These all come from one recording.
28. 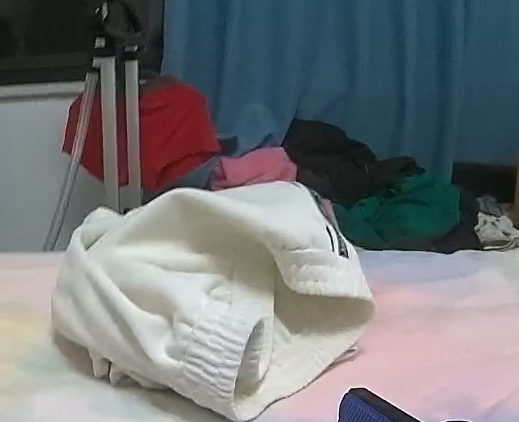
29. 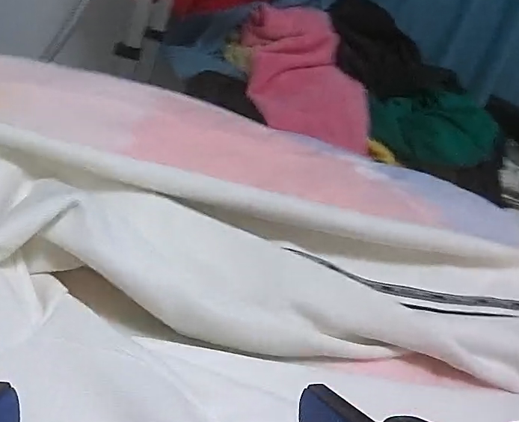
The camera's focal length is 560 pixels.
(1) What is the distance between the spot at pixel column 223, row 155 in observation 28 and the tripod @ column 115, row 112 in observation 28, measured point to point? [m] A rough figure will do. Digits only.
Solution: 0.4
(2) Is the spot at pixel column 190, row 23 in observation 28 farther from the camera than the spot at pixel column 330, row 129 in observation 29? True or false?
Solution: True
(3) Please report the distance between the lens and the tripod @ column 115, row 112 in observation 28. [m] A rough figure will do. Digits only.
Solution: 1.3
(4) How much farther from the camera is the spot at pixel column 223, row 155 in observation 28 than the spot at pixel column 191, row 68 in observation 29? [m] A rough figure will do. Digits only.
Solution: 0.3
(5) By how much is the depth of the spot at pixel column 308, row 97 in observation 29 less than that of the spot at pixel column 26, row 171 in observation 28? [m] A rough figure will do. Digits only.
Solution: 0.4
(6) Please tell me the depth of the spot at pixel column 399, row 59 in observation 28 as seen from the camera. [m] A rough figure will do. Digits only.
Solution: 1.8
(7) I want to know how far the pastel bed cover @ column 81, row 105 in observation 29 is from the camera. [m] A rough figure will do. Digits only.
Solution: 0.5
